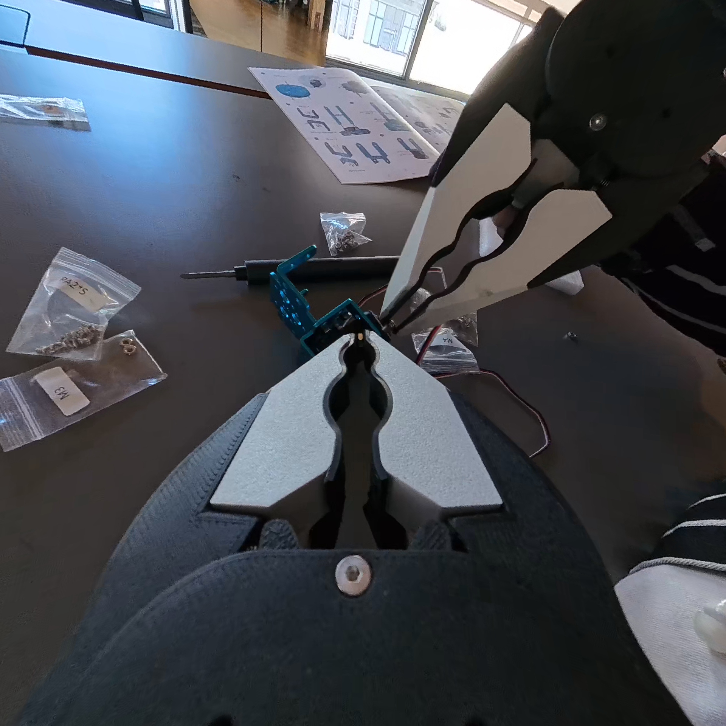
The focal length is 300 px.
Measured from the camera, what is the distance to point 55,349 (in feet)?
0.51

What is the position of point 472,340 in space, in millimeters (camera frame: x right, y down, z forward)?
(89, -18, 249)

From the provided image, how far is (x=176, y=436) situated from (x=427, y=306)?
0.14m

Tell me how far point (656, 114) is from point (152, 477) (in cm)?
25.1

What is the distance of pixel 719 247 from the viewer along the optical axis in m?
0.18

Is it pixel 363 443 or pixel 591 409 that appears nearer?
pixel 363 443

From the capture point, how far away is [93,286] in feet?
0.54

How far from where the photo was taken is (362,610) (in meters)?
0.05

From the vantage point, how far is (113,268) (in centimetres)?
19.2

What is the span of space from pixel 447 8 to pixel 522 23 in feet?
3.06

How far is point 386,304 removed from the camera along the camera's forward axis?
15.5 cm

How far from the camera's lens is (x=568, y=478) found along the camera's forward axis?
0.660ft

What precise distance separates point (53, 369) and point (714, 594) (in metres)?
0.33

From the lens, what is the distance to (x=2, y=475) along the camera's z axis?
12.4 cm

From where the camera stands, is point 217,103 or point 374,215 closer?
point 374,215

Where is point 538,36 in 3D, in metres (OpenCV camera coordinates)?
(0.067, -0.125, 0.116)

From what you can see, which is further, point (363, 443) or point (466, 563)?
point (363, 443)
